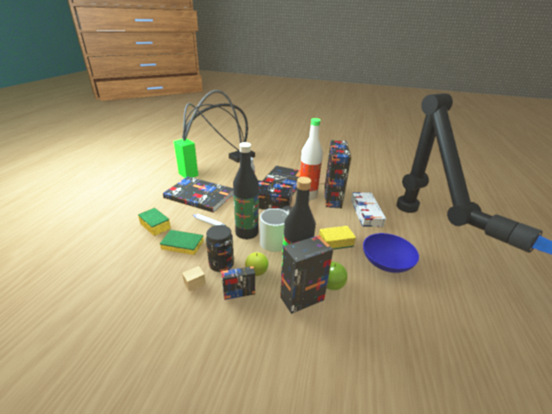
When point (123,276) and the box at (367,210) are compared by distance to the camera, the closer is point (123,276).
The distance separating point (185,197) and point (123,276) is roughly 385 mm.
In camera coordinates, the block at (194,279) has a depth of 771 mm.
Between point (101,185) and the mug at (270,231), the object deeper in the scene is point (101,185).
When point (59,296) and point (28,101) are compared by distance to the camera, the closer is point (59,296).
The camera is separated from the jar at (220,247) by 789 mm.
